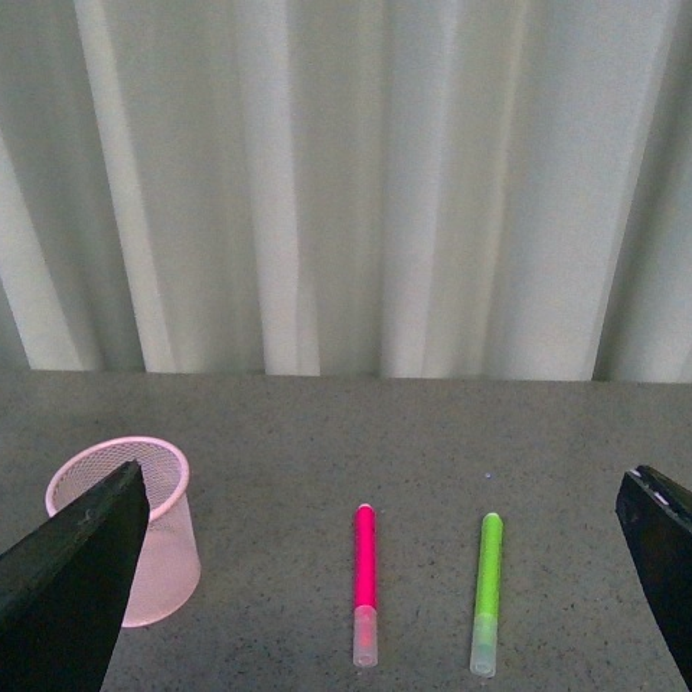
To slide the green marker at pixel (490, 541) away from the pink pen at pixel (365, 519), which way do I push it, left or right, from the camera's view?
right

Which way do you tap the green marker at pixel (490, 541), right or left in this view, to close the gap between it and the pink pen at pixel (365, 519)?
left

